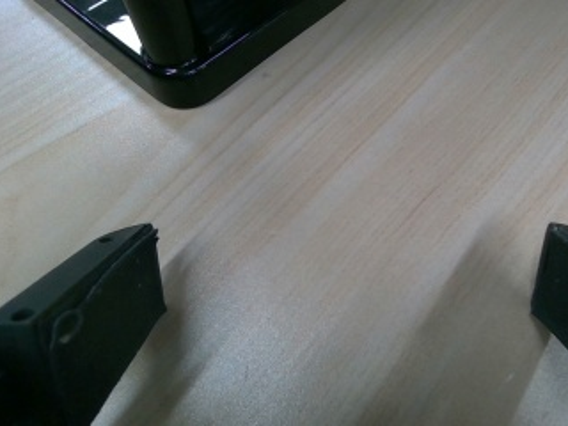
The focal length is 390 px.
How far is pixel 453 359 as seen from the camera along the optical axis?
0.089 meters

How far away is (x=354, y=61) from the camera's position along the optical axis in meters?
0.134

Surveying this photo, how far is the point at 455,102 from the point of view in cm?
12.4

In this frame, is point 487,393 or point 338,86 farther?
point 338,86

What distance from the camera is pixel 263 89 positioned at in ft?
0.427

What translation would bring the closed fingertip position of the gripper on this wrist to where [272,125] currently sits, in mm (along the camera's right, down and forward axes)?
(-21, -36, 11)

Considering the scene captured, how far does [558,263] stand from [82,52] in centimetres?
16.0

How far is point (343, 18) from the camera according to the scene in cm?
14.5

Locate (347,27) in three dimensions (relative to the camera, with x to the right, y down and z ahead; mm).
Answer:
(24, -69, 143)

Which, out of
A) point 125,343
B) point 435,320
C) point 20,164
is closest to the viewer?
point 125,343

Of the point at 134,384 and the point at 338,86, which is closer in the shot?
the point at 134,384

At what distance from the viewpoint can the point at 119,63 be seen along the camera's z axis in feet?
0.430

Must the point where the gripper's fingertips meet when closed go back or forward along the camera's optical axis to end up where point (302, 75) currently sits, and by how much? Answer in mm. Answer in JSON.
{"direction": "forward", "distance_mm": 20}

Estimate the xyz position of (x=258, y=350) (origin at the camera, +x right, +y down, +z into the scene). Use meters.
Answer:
(-0.006, 0.033, 0.093)

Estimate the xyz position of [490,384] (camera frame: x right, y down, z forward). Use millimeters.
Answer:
(48, 40, 86)

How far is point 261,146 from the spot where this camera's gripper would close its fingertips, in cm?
3.8

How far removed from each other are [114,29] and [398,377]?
13.4 centimetres

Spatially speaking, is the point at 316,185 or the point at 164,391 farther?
the point at 316,185

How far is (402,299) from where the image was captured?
96 millimetres

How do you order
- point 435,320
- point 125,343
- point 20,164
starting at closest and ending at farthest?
point 125,343 → point 435,320 → point 20,164

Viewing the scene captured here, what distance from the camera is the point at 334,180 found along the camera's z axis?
4.45 inches

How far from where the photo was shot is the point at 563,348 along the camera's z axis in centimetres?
8.8

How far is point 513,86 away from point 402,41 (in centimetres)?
4.2

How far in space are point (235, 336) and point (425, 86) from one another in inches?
3.94

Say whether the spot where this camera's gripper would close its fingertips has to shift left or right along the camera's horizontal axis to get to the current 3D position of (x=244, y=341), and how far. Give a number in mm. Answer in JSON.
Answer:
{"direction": "left", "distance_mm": 27}

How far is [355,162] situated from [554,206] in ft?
0.191
